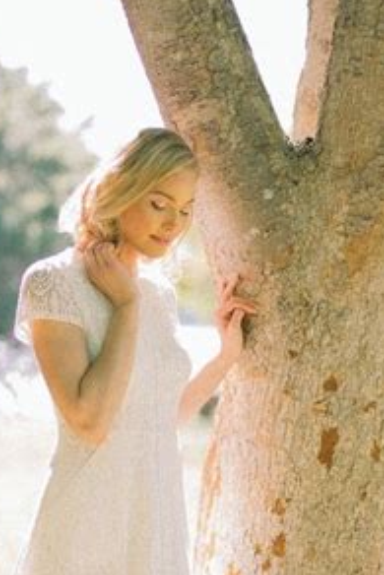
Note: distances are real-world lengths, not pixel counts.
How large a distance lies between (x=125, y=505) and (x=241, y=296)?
0.66 meters

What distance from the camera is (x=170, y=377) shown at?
3.55 meters

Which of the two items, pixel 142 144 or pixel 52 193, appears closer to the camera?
pixel 142 144

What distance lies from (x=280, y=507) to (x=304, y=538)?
101mm

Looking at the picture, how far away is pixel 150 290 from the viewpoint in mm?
3626

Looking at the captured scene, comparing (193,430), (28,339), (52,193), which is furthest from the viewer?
(52,193)

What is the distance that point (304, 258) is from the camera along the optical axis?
357 centimetres

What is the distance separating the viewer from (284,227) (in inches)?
141

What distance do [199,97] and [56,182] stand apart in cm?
3537

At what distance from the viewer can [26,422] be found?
24.4m

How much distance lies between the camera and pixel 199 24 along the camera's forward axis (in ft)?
11.7

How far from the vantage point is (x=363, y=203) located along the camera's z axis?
140 inches

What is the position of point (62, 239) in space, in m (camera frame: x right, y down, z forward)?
(-3.77, -1.39, 40.24)

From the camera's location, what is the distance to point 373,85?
140 inches

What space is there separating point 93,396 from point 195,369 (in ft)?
2.17

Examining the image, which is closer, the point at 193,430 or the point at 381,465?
the point at 381,465

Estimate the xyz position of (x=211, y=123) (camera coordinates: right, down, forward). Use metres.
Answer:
(0.05, -0.42, 3.59)

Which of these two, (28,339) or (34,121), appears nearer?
(28,339)

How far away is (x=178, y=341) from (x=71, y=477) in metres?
0.48

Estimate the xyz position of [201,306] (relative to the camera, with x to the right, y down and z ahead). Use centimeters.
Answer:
(27, 52, 3807)

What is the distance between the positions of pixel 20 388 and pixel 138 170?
29.2 m

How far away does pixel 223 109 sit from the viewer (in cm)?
358

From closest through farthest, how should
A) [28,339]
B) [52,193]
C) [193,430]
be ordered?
[28,339]
[193,430]
[52,193]
